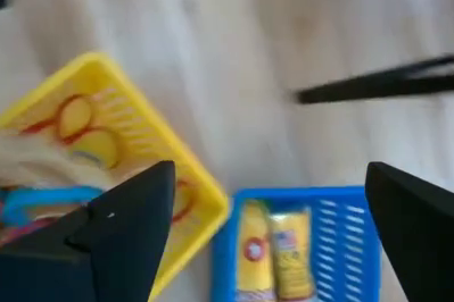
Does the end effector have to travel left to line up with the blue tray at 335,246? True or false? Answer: False
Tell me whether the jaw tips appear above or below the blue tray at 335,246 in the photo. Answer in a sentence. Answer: In the photo, the jaw tips are above the blue tray at 335,246.
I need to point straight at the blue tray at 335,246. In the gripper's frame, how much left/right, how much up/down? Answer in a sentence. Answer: To center the blue tray at 335,246 on the tool axis, the gripper moves 62 mm right and 134 mm down.
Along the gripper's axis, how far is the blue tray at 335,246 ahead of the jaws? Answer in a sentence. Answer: The fingertips would draw even with the blue tray at 335,246 after a forward move of 125 mm.
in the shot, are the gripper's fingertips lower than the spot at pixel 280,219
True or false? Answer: False.
